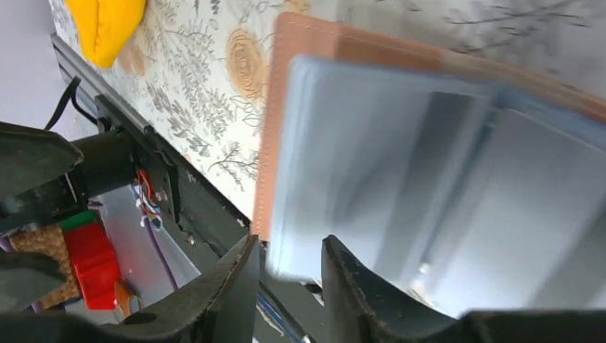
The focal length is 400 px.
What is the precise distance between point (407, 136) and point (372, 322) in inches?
3.09

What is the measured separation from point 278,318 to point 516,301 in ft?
0.652

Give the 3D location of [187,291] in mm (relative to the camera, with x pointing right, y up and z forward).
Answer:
(-26, -27, 89)

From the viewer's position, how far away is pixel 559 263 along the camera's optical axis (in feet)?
0.436

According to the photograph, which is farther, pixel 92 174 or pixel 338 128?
pixel 92 174

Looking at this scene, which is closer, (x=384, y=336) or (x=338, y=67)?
(x=384, y=336)

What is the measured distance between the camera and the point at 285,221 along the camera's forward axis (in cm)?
14.5

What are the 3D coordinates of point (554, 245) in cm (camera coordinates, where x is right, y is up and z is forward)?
(8.3, -2.4, 13.2)

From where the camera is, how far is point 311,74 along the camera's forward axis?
11.8cm

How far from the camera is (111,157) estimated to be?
409mm

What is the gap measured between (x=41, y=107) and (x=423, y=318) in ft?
2.407

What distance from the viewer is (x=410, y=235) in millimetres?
158

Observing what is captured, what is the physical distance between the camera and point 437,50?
0.141 metres

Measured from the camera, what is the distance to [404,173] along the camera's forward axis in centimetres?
14.1

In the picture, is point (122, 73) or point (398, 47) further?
point (122, 73)

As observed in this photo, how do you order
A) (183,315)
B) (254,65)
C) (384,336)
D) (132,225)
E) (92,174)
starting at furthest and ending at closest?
(132,225)
(92,174)
(254,65)
(183,315)
(384,336)

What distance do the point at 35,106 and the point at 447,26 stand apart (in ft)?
2.262

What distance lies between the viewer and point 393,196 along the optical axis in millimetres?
145

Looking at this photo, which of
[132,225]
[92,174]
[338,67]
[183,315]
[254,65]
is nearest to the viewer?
[183,315]

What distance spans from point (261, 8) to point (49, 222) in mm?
299

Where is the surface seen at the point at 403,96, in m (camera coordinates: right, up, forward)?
(0.031, 0.023, 0.126)

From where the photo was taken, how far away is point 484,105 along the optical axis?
0.128 metres

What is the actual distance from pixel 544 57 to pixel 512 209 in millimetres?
50
